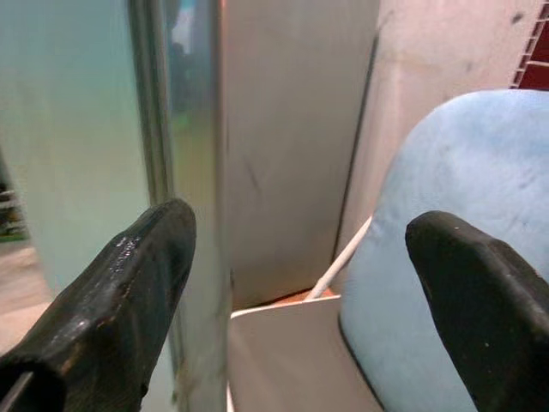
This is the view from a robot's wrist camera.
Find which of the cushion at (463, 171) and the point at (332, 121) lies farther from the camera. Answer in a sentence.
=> Ranking the cushion at (463, 171) and the point at (332, 121) by depth, the farther comes out as the point at (332, 121).
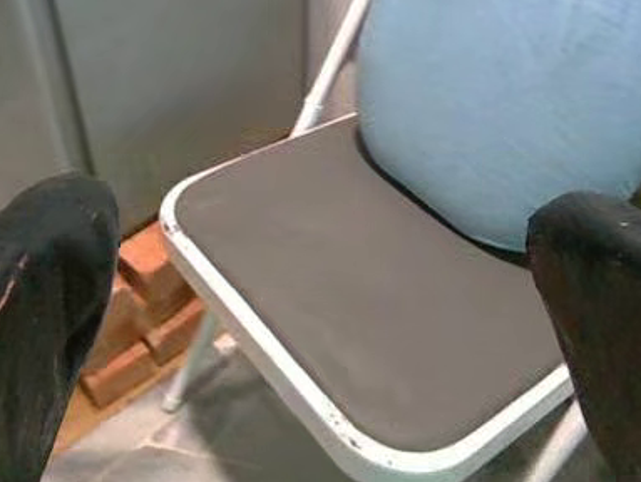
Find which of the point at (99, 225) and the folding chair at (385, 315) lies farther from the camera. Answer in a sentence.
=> Ranking the point at (99, 225) and the folding chair at (385, 315) by depth, the farther comes out as the folding chair at (385, 315).
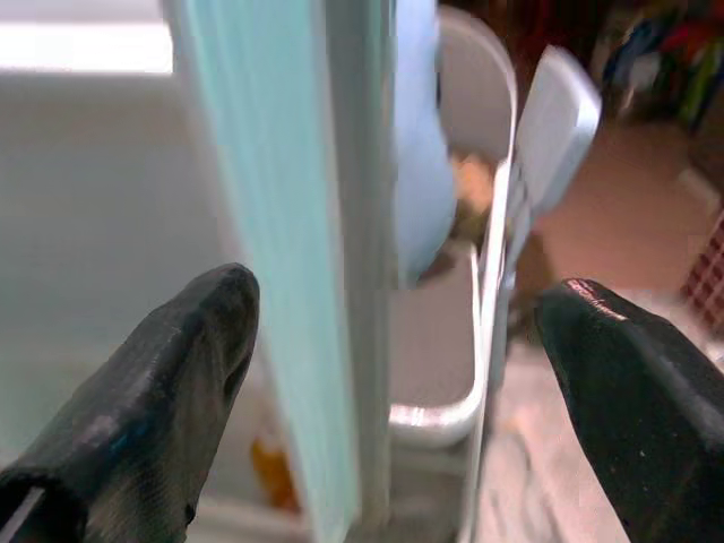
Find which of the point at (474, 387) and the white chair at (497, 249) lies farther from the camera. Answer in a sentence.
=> Ranking the point at (474, 387) and the white chair at (497, 249) by depth, the farther comes out as the white chair at (497, 249).
